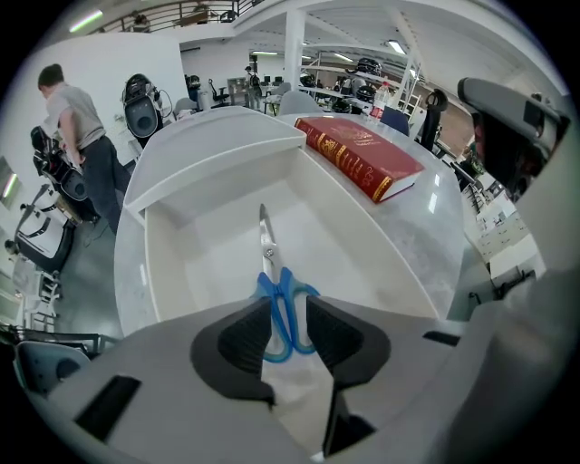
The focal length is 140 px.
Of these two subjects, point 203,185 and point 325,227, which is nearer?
point 203,185

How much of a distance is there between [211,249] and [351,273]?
0.490ft

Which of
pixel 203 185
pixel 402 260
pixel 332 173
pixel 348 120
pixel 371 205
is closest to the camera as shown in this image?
pixel 402 260

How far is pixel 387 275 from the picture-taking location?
0.107 metres

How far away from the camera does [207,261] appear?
126mm

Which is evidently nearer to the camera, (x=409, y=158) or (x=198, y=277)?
(x=198, y=277)

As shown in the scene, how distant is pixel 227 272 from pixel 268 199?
0.100 metres

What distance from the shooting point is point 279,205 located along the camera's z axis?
170 millimetres

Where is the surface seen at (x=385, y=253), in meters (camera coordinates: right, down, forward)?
(0.081, 0.018, 0.102)

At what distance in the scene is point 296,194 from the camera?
0.179 metres

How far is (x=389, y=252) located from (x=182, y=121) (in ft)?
1.268

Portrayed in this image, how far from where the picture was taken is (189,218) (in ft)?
0.456

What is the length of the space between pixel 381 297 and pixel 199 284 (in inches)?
7.33

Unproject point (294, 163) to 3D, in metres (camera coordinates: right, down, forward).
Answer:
(0.005, -0.084, 0.158)

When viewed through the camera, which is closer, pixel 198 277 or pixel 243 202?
pixel 198 277

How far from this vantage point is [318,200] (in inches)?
5.92

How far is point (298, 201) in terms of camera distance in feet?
0.575

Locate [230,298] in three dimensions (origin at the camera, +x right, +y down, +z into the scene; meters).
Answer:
(-0.054, 0.061, 0.111)

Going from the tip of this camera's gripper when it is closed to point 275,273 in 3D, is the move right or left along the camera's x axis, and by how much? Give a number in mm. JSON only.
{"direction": "left", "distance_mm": 23}

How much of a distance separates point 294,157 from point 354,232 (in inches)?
4.29

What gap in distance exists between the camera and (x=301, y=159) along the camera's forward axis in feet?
0.473

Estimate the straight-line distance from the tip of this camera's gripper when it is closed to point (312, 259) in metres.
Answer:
0.041

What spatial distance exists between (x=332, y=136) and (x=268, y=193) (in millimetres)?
187

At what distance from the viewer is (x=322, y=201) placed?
5.71 inches

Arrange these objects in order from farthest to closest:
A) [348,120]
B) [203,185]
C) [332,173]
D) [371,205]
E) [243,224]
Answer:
1. [348,120]
2. [332,173]
3. [371,205]
4. [243,224]
5. [203,185]

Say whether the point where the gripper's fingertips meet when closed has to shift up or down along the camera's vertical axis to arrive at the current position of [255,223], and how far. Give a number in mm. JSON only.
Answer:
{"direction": "up", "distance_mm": 63}

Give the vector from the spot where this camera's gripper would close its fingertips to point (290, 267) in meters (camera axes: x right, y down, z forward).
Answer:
(-0.008, -0.018, 0.023)
